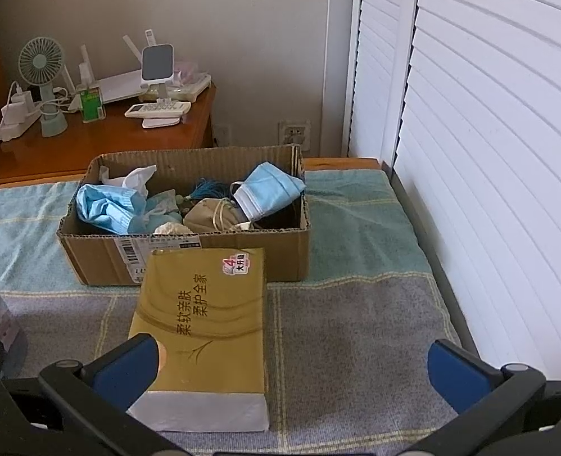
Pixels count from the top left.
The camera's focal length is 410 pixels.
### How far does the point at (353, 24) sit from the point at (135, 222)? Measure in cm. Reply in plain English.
Measured in 3D, the distance from the point at (135, 222) to the point at (353, 24) is 75.5 cm.

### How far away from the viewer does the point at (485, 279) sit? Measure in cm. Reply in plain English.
The z-distance from the camera to the point at (485, 279) is 31.5 cm.

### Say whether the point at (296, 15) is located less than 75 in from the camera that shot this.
Yes.

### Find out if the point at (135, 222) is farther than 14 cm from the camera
Yes.

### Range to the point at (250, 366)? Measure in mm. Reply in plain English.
The distance between the lens and the point at (250, 366) is 246 mm.

